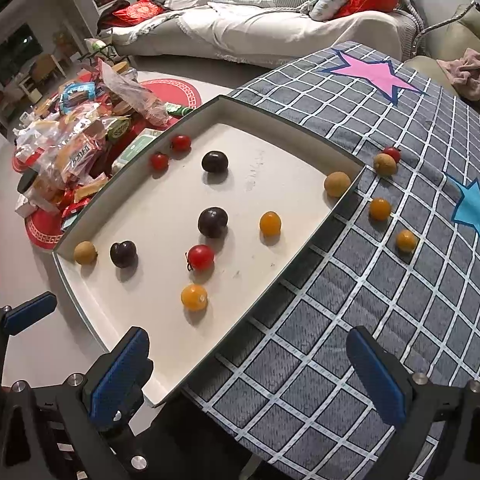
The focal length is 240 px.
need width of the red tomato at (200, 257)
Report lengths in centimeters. Best guess: 2.3 cm.
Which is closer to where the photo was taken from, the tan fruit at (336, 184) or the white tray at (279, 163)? The tan fruit sits closer.
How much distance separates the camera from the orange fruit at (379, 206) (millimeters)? The depth is 199 mm.
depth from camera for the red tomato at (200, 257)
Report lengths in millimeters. I'd estimate 196 mm.
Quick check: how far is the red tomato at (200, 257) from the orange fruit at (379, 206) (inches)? I'd say 6.9 in.
